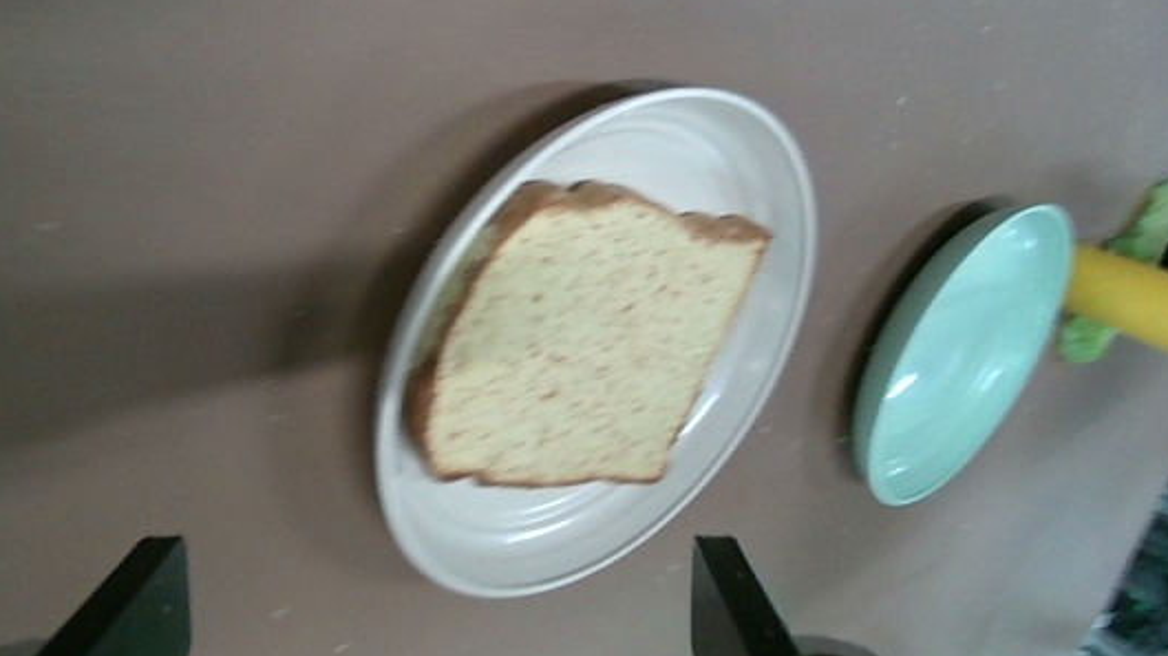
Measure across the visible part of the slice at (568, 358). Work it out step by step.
Actual size ~ 11.6 cm
Opposite edges: (512, 485), (641, 199)
Size in pixels = sqrt((641 - 512)**2 + (485 - 199)**2) = 314 px
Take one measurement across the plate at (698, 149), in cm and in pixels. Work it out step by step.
Actual size ~ 20.2 cm
Opposite edges: (421, 572), (759, 107)
Size in pixels = sqrt((759 - 421)**2 + (572 - 107)**2) = 575 px
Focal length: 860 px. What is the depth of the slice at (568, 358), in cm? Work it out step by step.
Distance = focal length * actual size / size in pixels = 860 * 11.6 / 314 = 31.8 cm
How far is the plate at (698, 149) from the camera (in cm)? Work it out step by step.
Distance = focal length * actual size / size in pixels = 860 * 20.2 / 575 = 30.2 cm
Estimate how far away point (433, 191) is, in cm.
26.6
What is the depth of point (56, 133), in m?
0.197
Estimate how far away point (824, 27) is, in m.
0.347
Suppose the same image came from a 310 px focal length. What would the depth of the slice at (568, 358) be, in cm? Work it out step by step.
Distance = focal length * actual size / size in pixels = 310 * 11.6 / 314 = 11.5 cm
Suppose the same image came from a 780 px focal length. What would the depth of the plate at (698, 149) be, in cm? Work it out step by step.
Distance = focal length * actual size / size in pixels = 780 * 20.2 / 575 = 27.4 cm
